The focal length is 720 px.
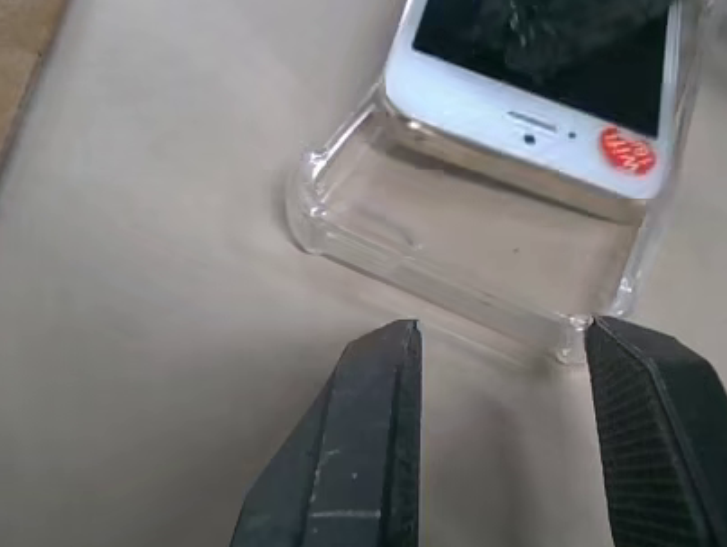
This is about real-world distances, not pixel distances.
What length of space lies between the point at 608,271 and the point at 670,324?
0.045ft

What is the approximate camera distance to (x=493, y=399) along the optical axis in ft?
0.352

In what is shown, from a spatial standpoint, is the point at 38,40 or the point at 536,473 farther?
the point at 38,40

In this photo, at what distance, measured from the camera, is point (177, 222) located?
11.6cm

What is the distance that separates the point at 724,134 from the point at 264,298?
9.8 centimetres

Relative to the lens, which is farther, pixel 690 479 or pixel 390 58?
pixel 390 58

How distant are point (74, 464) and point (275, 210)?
0.049 metres

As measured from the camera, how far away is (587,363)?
112mm

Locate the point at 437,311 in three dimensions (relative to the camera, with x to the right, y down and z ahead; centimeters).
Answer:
(1.2, 0.6, 11.5)

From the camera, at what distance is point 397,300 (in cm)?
11.5

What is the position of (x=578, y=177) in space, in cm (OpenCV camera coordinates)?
(3.6, -1.6, 11.8)

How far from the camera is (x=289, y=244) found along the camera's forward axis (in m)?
0.118

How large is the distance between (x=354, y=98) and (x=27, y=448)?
0.262ft

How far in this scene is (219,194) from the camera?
120mm

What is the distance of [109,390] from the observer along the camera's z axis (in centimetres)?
10.2

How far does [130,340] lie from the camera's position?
106mm

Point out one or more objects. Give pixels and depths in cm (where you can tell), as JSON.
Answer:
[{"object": "white smartphone", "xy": [536, 82], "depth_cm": 12.6}, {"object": "clear plastic phone case", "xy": [462, 251]}]

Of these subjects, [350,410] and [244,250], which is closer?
[350,410]
